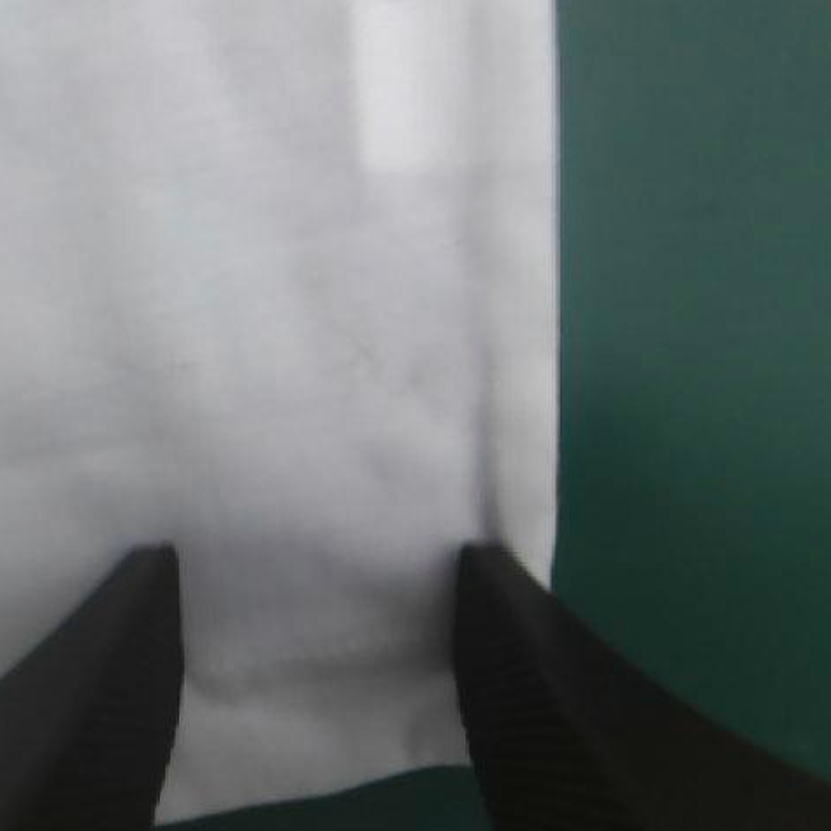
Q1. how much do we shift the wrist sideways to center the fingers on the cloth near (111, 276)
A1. 2.6 cm to the left.

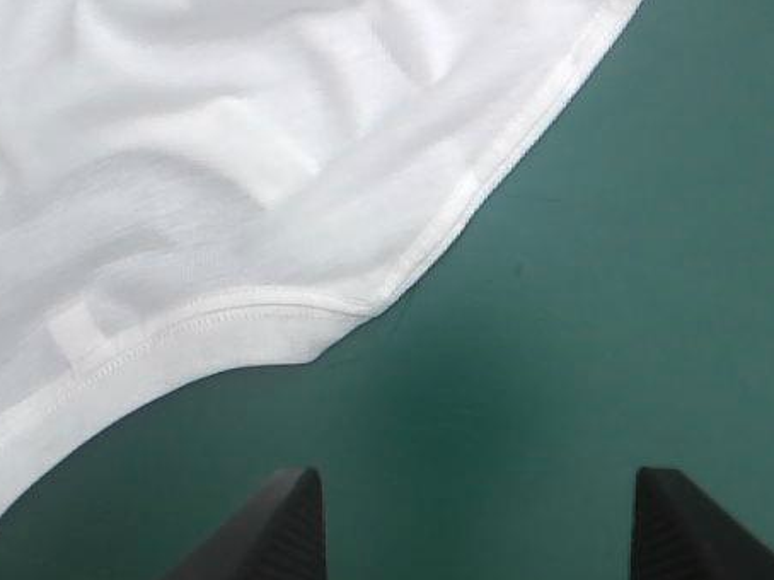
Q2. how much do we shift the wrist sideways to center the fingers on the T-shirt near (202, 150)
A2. 8.7 cm to the left.

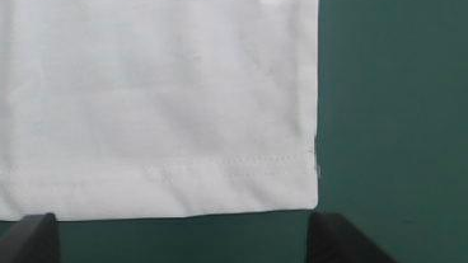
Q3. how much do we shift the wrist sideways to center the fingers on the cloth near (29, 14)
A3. 6.0 cm to the left.

